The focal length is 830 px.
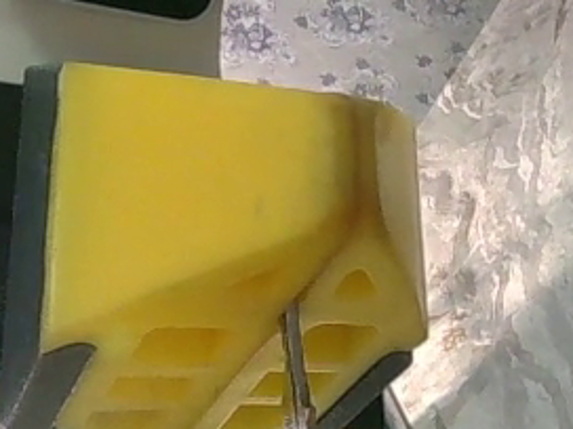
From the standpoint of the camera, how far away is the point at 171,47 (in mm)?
169

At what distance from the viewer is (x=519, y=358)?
419 mm

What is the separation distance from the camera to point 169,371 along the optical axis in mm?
100

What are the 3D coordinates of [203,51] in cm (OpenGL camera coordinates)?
(-1.7, 3.4, -17.2)

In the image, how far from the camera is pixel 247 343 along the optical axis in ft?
0.321

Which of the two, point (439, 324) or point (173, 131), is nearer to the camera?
point (173, 131)

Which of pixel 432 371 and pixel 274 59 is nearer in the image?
pixel 432 371

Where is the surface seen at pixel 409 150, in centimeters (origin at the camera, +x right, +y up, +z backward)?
(1.5, 0.8, -9.9)

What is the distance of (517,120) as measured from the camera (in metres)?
0.540

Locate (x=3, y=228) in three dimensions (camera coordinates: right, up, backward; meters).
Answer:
(-0.049, -0.002, -0.144)

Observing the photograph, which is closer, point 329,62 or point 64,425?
point 64,425

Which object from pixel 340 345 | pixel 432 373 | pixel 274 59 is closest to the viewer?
pixel 340 345

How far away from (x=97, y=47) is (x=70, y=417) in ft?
0.270

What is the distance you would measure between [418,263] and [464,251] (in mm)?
435

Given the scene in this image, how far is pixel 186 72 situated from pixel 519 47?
1.533 feet

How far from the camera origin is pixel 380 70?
713mm

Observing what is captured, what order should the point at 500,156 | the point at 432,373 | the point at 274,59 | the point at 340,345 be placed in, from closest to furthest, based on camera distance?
the point at 340,345 → the point at 432,373 → the point at 500,156 → the point at 274,59

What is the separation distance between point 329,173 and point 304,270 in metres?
0.011

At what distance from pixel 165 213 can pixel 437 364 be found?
422mm

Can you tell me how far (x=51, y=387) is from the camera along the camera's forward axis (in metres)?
0.098

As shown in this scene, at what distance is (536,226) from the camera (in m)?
0.462

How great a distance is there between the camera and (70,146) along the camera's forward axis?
0.092 metres

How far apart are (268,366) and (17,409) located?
0.031 metres
